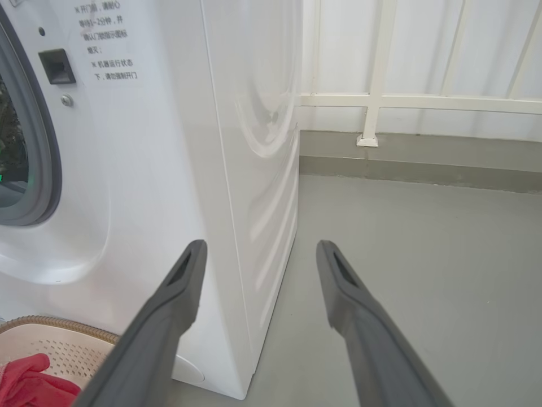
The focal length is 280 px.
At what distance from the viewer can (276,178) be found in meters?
0.444

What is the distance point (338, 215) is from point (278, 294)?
0.366m

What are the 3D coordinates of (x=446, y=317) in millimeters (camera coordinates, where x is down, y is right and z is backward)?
(224, 344, -544)

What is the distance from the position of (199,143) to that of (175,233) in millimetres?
75

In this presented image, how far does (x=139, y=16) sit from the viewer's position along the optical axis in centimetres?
14.2

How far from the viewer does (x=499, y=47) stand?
0.919m

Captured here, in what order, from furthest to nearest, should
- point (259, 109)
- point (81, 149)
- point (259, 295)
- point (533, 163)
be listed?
1. point (533, 163)
2. point (259, 295)
3. point (259, 109)
4. point (81, 149)

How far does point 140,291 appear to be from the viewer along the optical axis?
0.280 meters

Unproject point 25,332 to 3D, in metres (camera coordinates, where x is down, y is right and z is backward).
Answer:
(0.199, -0.382, -0.383)

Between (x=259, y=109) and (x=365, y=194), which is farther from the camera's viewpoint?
(x=365, y=194)

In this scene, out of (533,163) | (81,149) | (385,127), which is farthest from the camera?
(385,127)

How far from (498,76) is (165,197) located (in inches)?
46.59

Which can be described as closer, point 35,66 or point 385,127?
point 35,66

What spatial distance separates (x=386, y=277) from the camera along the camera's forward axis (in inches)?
25.14

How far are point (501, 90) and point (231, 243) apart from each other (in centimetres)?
113.9

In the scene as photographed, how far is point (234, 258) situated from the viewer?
284mm

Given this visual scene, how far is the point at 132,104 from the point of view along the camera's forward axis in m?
0.167

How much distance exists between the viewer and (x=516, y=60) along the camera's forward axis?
92.0 centimetres

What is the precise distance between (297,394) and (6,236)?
48.1 centimetres

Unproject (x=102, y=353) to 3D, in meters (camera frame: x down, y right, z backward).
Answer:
(0.213, -0.241, -0.361)

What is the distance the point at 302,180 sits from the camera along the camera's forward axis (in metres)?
1.038

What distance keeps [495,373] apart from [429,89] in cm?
93.6
